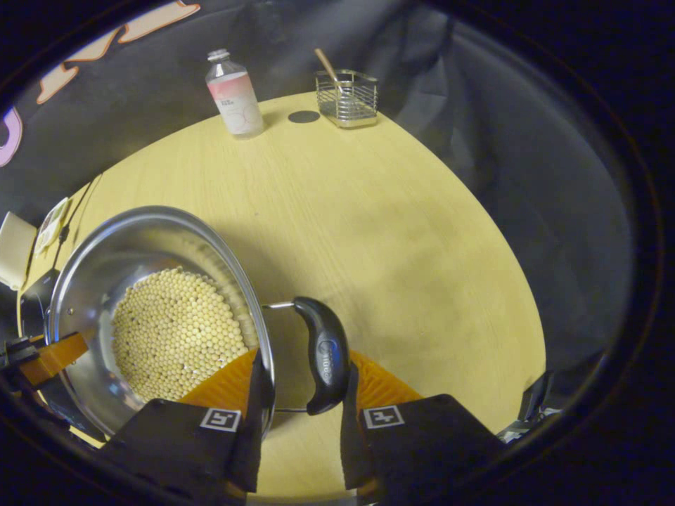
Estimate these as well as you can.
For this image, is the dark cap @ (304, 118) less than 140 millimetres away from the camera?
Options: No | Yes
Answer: No
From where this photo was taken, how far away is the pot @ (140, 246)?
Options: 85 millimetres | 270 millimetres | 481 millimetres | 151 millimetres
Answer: 151 millimetres
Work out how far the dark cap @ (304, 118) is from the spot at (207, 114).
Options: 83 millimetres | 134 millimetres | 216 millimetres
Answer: 216 millimetres
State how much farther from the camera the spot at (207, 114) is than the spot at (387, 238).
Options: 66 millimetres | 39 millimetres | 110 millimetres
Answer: 110 millimetres
